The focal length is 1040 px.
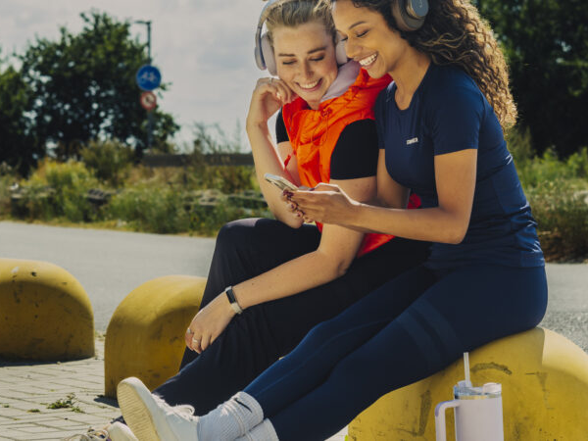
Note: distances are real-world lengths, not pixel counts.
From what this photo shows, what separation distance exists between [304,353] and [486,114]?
0.90 meters

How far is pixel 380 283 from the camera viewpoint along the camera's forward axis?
3420 mm

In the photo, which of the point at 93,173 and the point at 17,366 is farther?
the point at 93,173

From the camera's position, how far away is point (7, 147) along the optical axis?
3873 cm

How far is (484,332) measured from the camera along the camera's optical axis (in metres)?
3.12

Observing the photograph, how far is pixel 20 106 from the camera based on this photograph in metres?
38.2

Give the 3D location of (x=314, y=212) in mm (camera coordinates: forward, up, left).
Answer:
(2973, 24, -57)

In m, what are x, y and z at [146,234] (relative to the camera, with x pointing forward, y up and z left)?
(17.46, -0.24, 2.46)

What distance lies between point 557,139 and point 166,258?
21.9 m

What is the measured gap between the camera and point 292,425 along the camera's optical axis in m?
2.89

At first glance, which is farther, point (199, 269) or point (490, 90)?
point (199, 269)

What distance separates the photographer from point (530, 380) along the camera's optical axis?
3189mm

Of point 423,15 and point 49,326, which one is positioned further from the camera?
point 49,326

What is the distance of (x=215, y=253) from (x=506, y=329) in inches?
42.1

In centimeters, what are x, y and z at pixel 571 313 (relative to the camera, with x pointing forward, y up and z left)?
(812, -72, -216)

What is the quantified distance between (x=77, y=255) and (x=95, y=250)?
741mm

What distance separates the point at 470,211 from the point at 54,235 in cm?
1479

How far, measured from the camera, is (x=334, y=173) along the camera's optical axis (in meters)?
3.32

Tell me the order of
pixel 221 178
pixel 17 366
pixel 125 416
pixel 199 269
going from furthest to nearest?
pixel 221 178
pixel 199 269
pixel 17 366
pixel 125 416

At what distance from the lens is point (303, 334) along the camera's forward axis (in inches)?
136

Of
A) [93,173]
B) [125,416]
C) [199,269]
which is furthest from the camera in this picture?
[93,173]

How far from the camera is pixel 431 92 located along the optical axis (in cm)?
311

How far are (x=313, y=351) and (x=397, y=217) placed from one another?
0.46m
